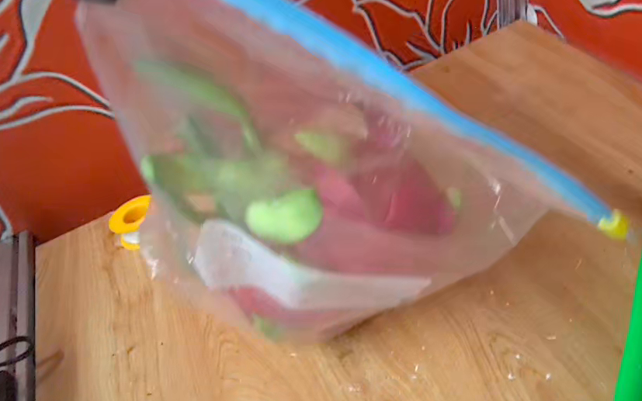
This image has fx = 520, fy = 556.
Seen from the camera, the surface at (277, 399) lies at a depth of 431 mm.
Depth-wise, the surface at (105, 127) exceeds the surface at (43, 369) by 154 mm.
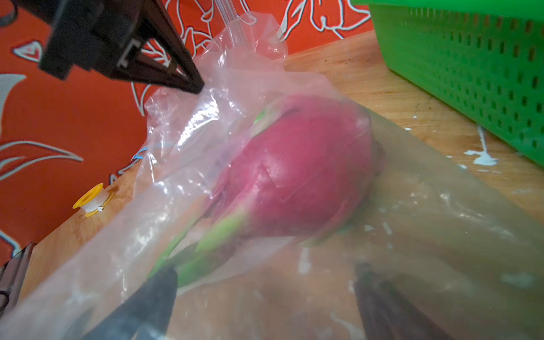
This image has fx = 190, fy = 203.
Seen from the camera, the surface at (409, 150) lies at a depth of 163 mm.
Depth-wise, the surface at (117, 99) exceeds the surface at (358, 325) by 367 mm.
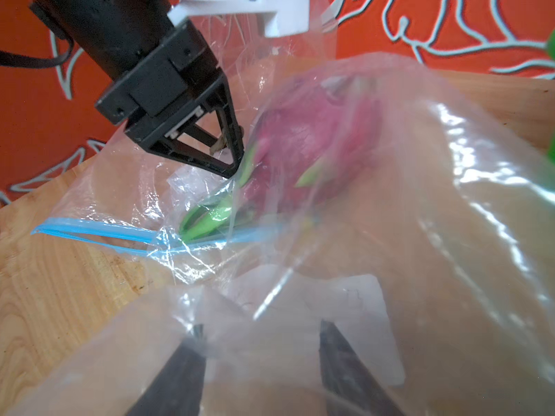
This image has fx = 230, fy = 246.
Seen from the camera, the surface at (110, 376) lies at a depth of 143 mm.
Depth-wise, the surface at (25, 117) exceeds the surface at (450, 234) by 127 mm.
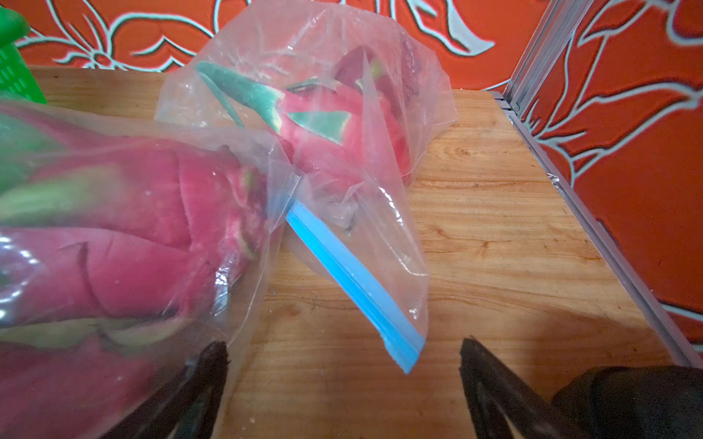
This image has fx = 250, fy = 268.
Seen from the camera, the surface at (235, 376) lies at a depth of 150 mm.
